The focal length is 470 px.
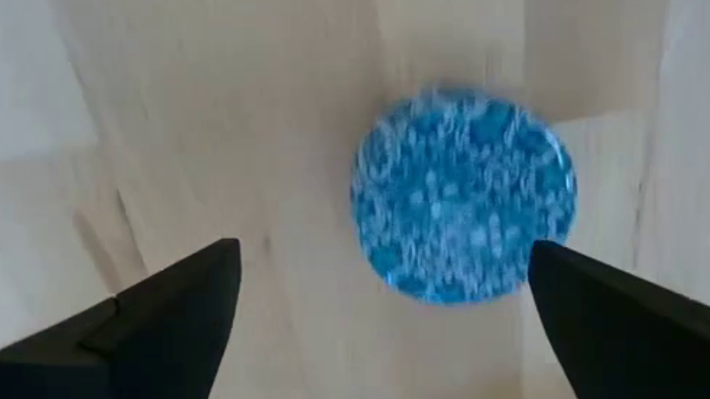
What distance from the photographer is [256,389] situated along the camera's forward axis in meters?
0.196

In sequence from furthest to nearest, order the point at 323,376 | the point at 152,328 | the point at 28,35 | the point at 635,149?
the point at 323,376, the point at 635,149, the point at 28,35, the point at 152,328

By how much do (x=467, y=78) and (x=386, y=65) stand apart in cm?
2.7

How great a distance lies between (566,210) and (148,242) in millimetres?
135

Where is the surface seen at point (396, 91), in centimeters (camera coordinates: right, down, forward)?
(1.3, -3.5, 15.0)

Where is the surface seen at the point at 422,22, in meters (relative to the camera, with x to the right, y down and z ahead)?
(0.021, -0.054, 0.142)

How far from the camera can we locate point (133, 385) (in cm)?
6.4

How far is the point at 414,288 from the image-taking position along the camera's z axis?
14.1 centimetres

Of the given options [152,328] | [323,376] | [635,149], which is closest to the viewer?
[152,328]

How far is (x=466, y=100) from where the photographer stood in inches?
4.95

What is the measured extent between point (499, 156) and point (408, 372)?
0.370ft

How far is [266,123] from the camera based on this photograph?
15.0 cm

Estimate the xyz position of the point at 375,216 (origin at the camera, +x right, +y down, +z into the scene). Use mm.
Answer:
(6, 5, 135)

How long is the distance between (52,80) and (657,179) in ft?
0.680

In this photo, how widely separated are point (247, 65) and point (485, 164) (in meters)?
0.076

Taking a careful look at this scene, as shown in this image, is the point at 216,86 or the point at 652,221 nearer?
the point at 216,86

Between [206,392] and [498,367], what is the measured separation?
0.150 m

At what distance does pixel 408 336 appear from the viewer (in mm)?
192

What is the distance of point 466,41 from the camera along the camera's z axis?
0.145m

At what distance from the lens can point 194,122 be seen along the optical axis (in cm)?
14.7

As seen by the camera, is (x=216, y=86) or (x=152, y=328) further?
(x=216, y=86)

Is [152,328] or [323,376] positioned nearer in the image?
[152,328]

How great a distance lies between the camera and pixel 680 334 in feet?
0.218
